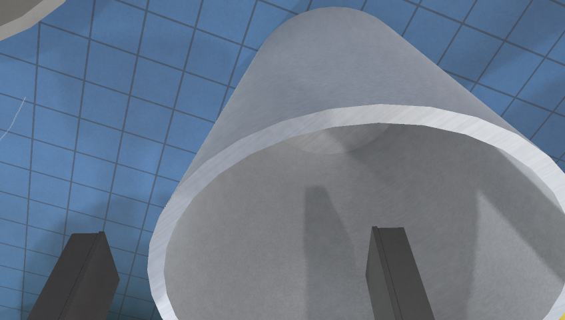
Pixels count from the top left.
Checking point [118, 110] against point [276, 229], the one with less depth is point [276, 229].
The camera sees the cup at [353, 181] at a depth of 15.7 centimetres.
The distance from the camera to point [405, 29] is 14.6 centimetres.
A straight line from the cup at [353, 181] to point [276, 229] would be 3.6 centimetres long.
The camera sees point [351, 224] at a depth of 14.4 centimetres.
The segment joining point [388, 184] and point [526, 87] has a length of 6.0 centimetres.
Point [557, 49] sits 14.9 centimetres from the camera.
